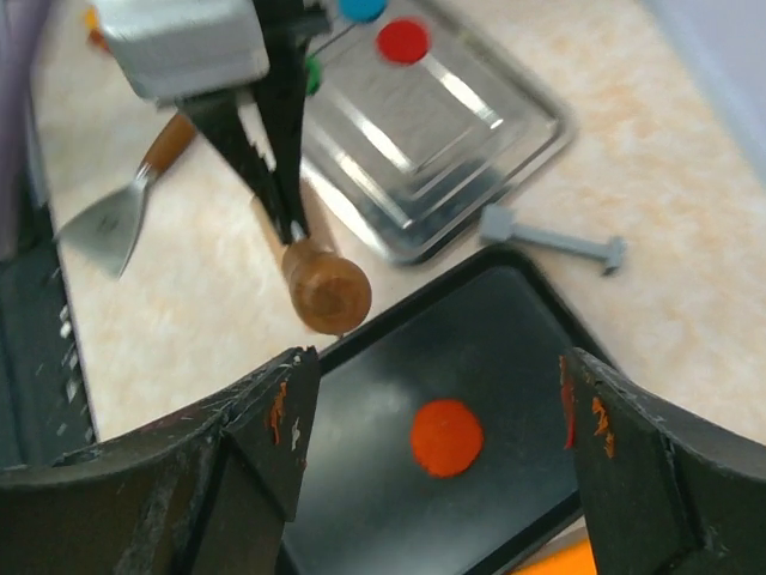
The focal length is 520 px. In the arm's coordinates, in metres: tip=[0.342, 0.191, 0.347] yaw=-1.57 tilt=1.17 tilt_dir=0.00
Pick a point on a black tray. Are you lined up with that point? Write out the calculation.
Black tray: at (468, 342)
Going straight down, the gripper lands at: (437, 424)
Gap right in the image ≈ 0.029 m
Gap up in the image ≈ 0.077 m
Image right, in the arm's axes = (cos(yaw), sin(yaw)) = (cos(-1.57), sin(-1.57)) = (0.001, -1.000)
Image up, in the arm's axes = (-sin(yaw), cos(yaw)) = (1.000, 0.001)
Move = gap right × image right + gap up × image up = 0.029 × (0.001, -1.000) + 0.077 × (1.000, 0.001) = (0.077, -0.029) m
Target = tip + move = (0.342, 0.191) + (0.077, -0.029) = (0.419, 0.162) m
Distance to move = √(0.077² + (-0.029)²) = 0.082 m
Lined up (within 0.02 m)? 0.082 ≥ 0.02, so no
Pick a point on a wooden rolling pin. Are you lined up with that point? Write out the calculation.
Wooden rolling pin: at (327, 280)
Going straight down, the gripper lands at: (437, 424)
Gap right in the image ≈ -0.045 m
Gap up in the image ≈ 0.043 m
Image right, in the arm's axes = (cos(yaw), sin(yaw)) = (cos(-1.57), sin(-1.57)) = (0.001, -1.000)
Image up, in the arm's axes = (-sin(yaw), cos(yaw)) = (1.000, 0.001)
Move = gap right × image right + gap up × image up = -0.045 × (0.001, -1.000) + 0.043 × (1.000, 0.001) = (0.043, 0.045) m
Target = tip + move = (0.342, 0.191) + (0.043, 0.045) = (0.385, 0.236) m
Distance to move = √(0.043² + 0.045²) = 0.062 m
Lined up (within 0.02 m)? 0.062 ≥ 0.02, so no
